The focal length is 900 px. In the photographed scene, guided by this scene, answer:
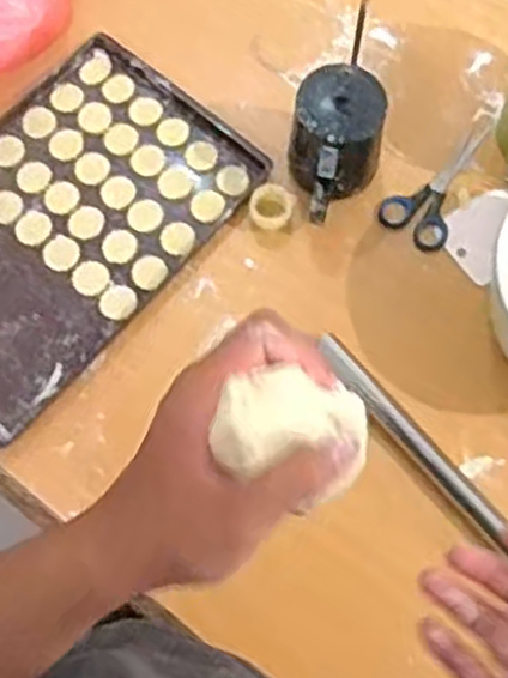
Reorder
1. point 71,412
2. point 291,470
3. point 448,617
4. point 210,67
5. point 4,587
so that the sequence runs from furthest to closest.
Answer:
point 210,67
point 71,412
point 448,617
point 4,587
point 291,470

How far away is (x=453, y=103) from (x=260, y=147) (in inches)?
8.17

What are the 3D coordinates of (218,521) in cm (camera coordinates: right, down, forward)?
(-1.4, 7.4, 37.1)

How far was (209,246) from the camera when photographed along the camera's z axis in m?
0.86

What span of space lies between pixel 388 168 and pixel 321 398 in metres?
0.57

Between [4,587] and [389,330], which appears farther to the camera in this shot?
[389,330]

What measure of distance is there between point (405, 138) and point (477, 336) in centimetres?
21.6

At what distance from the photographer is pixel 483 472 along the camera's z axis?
2.639ft

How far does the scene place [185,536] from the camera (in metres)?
0.38

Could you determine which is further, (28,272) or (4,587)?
(28,272)

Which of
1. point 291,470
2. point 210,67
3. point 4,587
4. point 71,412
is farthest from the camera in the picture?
point 210,67

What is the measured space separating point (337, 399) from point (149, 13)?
697 millimetres

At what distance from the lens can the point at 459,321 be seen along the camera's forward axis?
850 mm

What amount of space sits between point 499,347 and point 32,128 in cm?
50.6

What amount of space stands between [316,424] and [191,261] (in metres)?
0.51

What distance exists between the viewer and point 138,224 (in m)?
0.87

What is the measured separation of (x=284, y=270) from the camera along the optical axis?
2.813 feet

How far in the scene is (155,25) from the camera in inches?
36.86

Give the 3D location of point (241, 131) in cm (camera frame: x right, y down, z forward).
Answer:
(-1.3, -21.2, 90.4)

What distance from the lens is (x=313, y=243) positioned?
86.6 cm

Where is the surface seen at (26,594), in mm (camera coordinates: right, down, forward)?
(-98, 110, 399)

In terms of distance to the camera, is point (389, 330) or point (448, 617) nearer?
point (448, 617)

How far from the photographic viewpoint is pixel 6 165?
2.897ft
